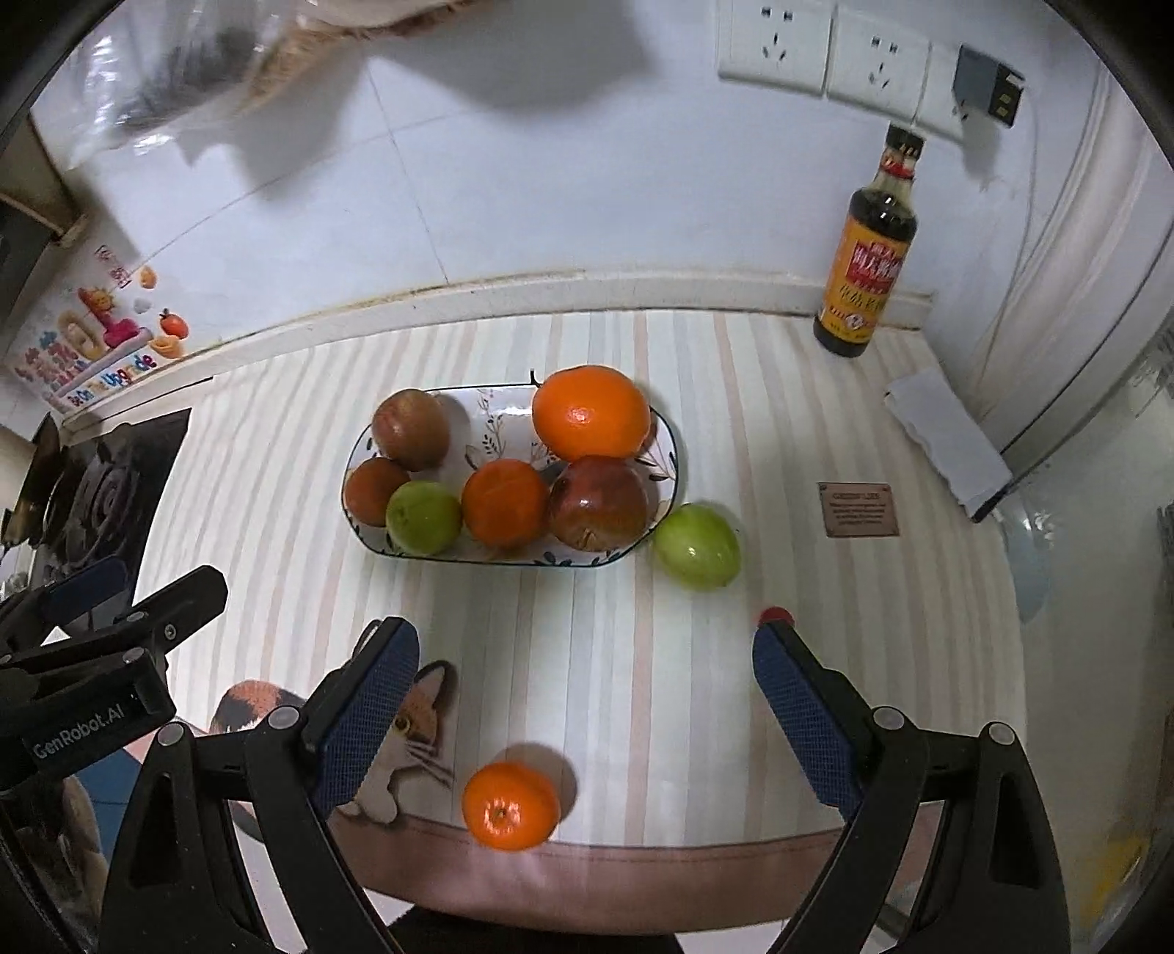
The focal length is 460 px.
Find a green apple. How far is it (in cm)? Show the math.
Location: (424, 517)
Edges: (423, 480), (423, 556)
Apparent size = 556 − 480 = 76 px
Actual size ≈ 5.3 cm
Depth = focal length × actual size / apparent size = 460 × 5.3 / 76 = 32.1 cm
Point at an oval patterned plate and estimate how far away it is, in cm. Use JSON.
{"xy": [483, 410], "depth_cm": 38.4}
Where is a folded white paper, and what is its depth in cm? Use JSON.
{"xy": [946, 439], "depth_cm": 32.7}
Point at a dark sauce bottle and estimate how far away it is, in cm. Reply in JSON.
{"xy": [869, 253], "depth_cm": 28.4}
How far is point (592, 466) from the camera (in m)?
0.287
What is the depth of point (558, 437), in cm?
31.0
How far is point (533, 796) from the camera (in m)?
0.227
